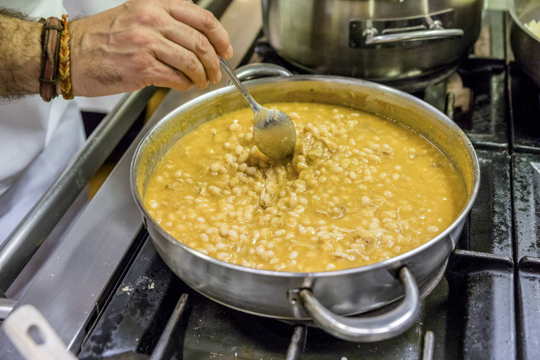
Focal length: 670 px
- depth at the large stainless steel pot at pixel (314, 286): 20.8 in
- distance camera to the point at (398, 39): 30.6 in
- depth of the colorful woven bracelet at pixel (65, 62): 25.9 in
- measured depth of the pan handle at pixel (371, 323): 19.7 in
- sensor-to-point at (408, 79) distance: 34.5 in
